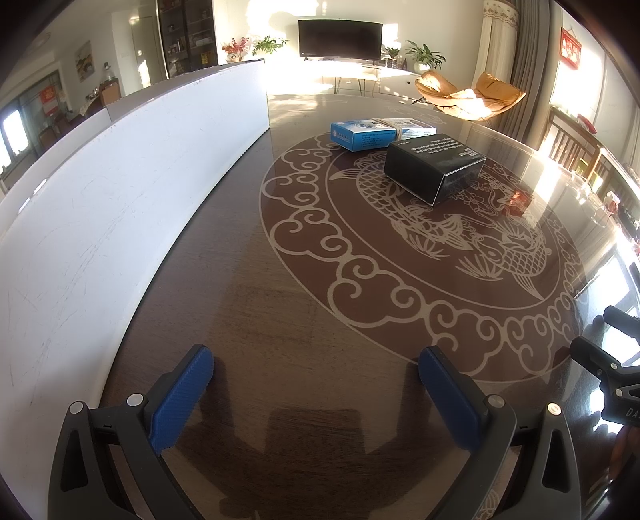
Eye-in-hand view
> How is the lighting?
Bright daylight with strong glare
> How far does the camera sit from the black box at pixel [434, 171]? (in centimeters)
15.9 centimeters
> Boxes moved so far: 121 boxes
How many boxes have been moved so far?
So far, 121 boxes have been moved.
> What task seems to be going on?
A gripper with open jaws seems to be getting ready to handle the boxes on the table.
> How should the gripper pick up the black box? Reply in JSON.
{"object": "black box", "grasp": "opposite sides", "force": "gentle", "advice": "close slowly to avoid crushing it, then lift straight up"}
